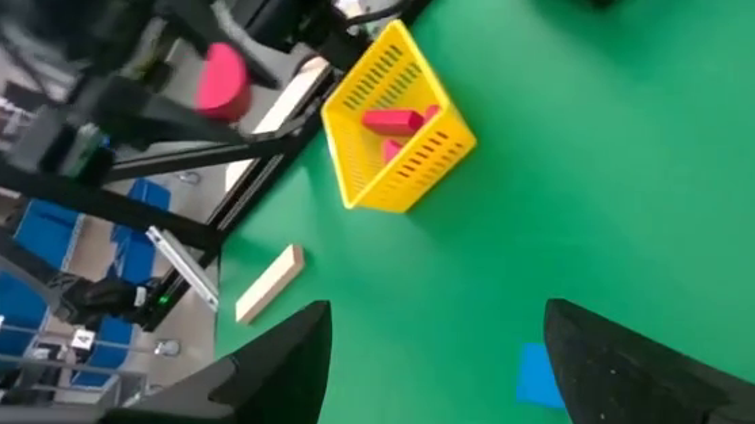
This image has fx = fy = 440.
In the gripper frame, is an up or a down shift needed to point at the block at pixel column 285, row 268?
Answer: down
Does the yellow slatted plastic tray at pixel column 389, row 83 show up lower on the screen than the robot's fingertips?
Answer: no
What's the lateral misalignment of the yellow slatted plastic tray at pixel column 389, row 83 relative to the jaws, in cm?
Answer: left by 1.6
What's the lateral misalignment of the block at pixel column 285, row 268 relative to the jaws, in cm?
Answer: left by 13.1
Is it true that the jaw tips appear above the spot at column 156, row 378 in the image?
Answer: yes
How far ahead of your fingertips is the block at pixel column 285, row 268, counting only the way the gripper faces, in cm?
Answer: 34.5
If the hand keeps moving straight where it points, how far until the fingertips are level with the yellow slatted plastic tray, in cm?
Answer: 35.5
